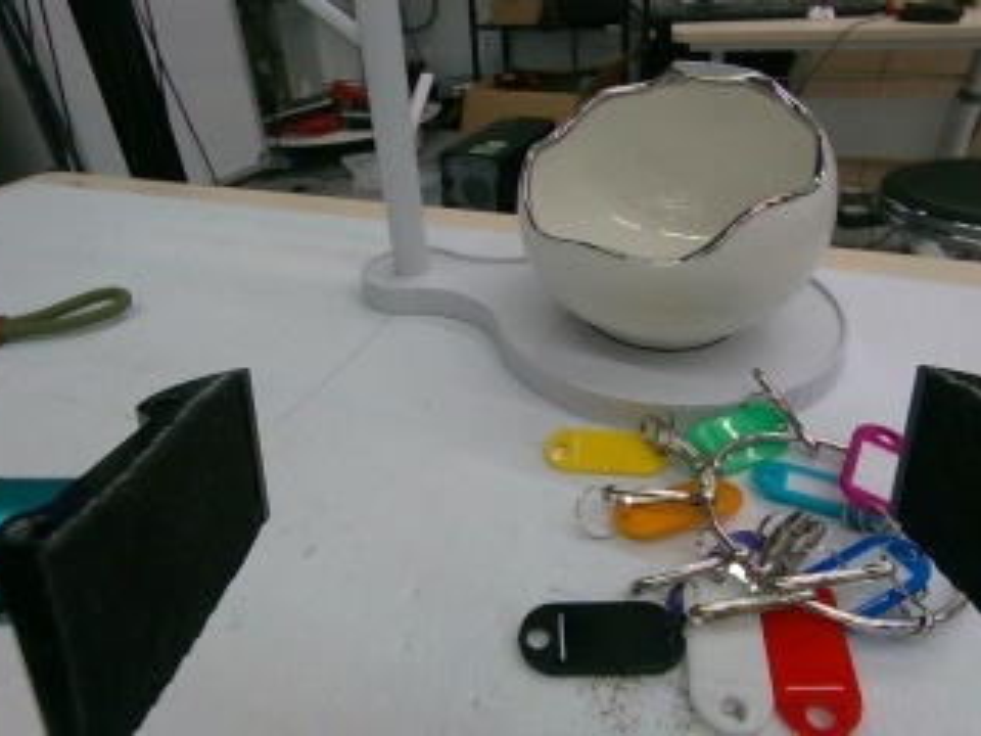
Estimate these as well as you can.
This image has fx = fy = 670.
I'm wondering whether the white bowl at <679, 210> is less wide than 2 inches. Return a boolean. False
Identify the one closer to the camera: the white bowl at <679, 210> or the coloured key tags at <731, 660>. coloured key tags
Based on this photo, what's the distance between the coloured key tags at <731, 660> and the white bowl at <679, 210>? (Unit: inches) 8.7
